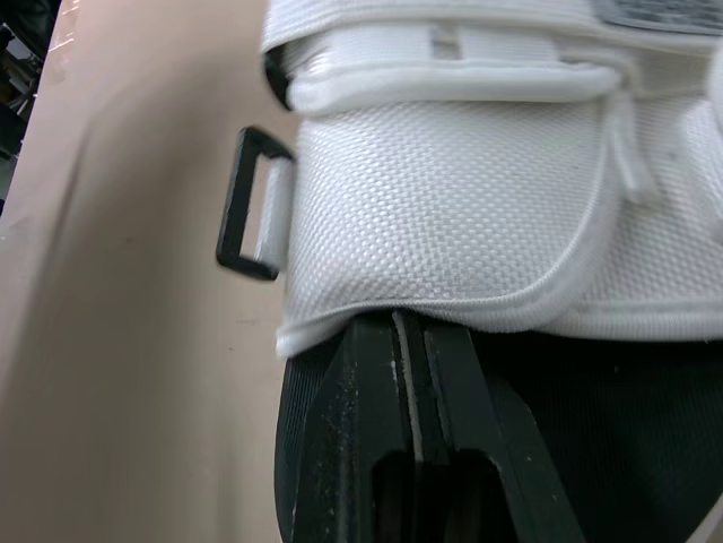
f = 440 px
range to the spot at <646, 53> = 0.087 metres
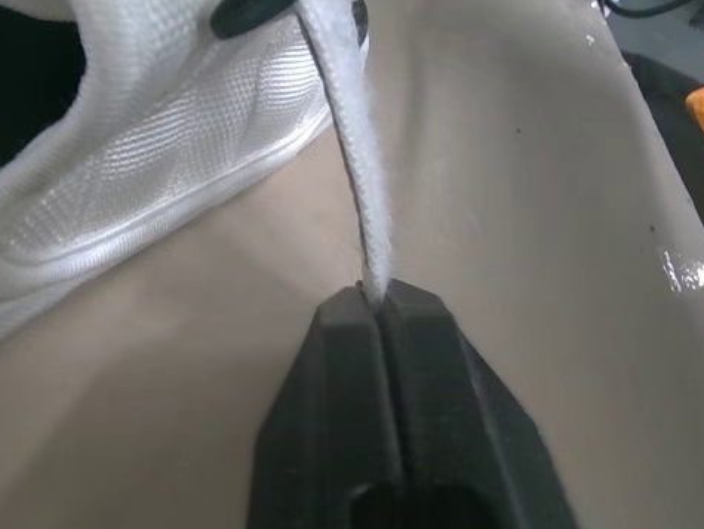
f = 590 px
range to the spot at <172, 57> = 0.064 metres
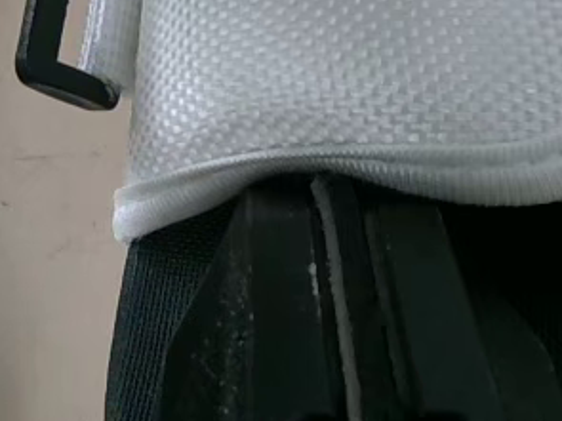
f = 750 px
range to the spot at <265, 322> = 0.062 metres
